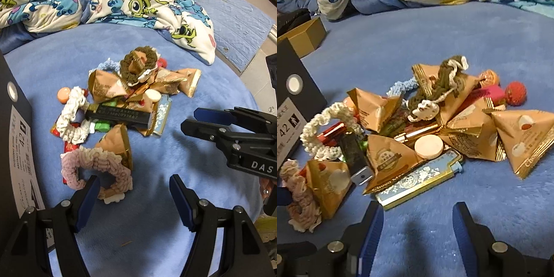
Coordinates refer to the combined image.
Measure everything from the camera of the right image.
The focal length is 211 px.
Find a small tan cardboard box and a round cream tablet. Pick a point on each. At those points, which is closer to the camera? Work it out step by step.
Small tan cardboard box: at (308, 34), depth: about 50.5 cm
Round cream tablet: at (428, 148), depth: about 17.8 cm
Comparison: 17.8 < 50.5
Closer: round cream tablet
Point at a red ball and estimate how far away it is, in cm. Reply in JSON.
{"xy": [516, 93], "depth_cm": 19.0}
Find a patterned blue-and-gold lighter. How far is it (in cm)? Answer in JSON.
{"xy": [421, 181], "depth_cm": 16.6}
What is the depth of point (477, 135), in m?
0.149
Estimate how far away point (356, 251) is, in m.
0.076
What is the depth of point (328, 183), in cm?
16.6
